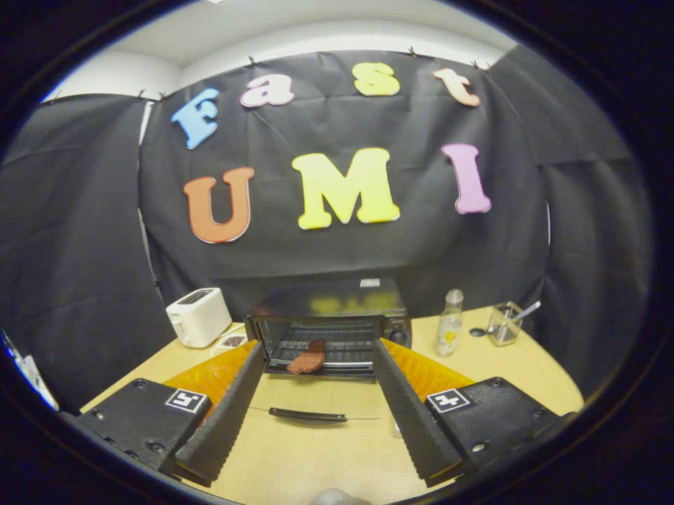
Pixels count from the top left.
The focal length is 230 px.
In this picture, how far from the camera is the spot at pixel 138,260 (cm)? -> 53 centimetres from the camera.
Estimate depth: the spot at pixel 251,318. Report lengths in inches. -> 16 inches.
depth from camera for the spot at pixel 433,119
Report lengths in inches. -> I'd say 25 inches.
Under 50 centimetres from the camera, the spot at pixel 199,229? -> No.
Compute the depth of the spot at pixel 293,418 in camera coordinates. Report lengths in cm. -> About 29 centimetres.
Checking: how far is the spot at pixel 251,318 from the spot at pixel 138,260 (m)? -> Just about 0.52 metres.
